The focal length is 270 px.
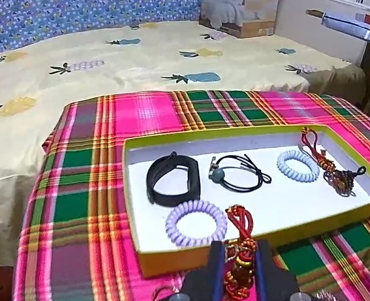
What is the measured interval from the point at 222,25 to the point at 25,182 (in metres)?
1.409

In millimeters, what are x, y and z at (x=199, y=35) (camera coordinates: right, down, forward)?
(57, -628, 1353)

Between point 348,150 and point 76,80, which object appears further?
point 76,80

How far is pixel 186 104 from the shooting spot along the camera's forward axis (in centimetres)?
43.4

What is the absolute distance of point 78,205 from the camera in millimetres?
247

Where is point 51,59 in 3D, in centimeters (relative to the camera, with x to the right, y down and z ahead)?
(-54.4, -36.6, 92.7)

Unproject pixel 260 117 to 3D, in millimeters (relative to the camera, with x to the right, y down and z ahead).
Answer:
(120, -55, 418)

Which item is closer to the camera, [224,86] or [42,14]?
[224,86]

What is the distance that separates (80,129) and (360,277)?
1.252 feet

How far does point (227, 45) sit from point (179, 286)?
118.8cm

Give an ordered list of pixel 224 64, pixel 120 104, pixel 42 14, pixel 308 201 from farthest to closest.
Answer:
pixel 42 14 > pixel 224 64 > pixel 120 104 > pixel 308 201

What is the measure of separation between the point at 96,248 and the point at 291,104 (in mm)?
421

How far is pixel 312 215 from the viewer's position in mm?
242

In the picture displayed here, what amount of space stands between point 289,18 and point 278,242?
1.580 m

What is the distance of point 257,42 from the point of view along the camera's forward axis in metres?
1.348

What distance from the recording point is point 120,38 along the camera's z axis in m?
1.196

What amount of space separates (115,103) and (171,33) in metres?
1.037

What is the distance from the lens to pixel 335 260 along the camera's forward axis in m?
0.197

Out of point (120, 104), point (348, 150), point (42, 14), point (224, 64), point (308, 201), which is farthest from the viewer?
point (42, 14)

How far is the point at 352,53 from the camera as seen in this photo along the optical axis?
1.146 metres

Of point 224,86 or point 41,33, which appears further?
point 41,33

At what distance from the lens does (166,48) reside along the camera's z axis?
106.8 centimetres

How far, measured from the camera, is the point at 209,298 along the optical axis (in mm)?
74
